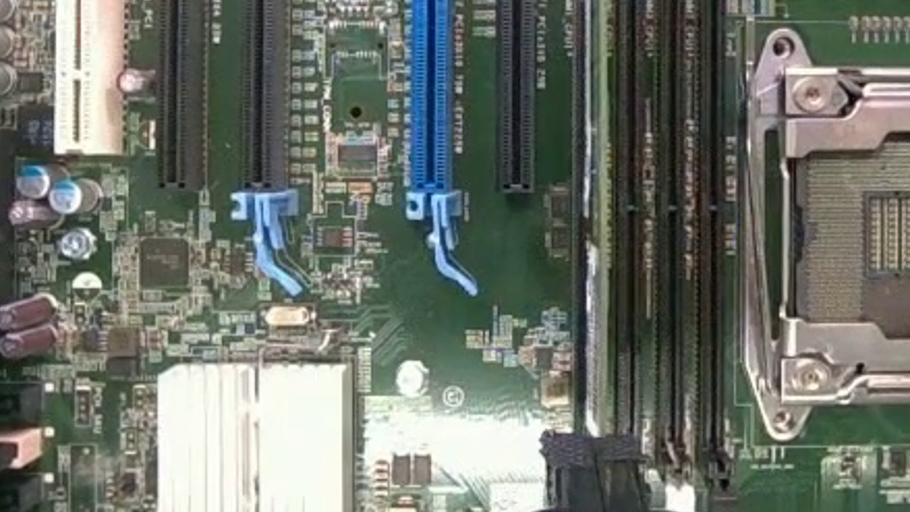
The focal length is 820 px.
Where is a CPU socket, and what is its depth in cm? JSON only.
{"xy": [896, 220], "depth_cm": 20.6}
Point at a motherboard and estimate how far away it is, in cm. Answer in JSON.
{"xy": [680, 52], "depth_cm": 20.6}
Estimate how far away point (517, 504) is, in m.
0.205
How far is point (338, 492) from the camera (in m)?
0.195
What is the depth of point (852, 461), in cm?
20.8
